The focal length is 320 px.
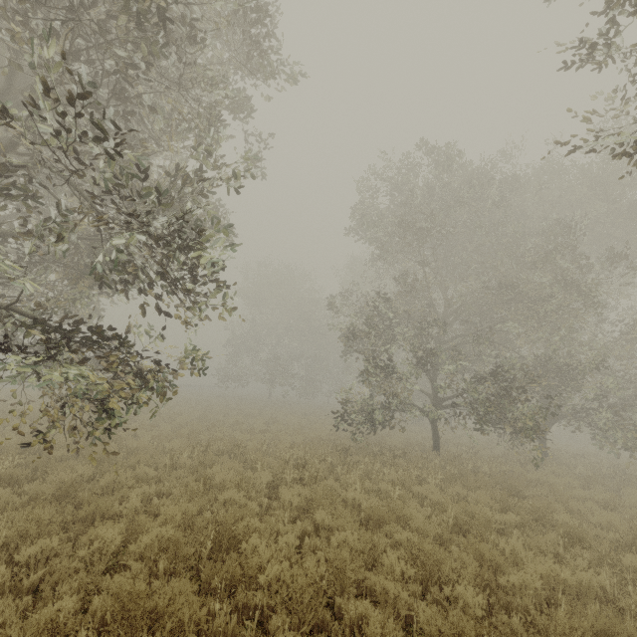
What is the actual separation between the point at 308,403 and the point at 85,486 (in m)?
32.2

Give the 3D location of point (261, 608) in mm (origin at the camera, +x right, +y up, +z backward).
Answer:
(-739, -3747, -4113)

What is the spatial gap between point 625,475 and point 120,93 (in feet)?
70.9

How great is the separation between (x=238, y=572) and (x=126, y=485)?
15.0ft

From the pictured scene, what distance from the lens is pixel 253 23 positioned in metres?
6.61

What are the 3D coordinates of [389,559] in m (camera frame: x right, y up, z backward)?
(1.08, -3.67, -4.85)

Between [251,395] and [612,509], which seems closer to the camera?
[612,509]

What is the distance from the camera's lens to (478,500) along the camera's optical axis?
830 centimetres

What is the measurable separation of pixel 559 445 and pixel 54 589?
28.5 m

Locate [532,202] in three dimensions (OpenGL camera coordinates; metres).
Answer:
(11.33, 6.13, -16.83)

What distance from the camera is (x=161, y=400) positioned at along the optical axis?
6.40 metres

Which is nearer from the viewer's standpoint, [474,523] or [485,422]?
[474,523]

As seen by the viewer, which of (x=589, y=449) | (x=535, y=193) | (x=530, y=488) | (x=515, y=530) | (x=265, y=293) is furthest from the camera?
(x=265, y=293)

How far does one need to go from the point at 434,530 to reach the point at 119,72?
395 inches

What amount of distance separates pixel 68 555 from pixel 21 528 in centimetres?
79

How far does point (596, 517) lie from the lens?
306 inches

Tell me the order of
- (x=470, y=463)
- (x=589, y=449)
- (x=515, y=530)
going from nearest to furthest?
(x=515, y=530)
(x=470, y=463)
(x=589, y=449)

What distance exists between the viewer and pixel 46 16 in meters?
5.20

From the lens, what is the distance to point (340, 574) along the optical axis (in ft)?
15.3

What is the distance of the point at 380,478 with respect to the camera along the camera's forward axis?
9.29 metres

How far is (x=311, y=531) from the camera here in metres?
6.11

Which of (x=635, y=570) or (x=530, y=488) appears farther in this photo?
(x=530, y=488)

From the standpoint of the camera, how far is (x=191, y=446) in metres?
10.2
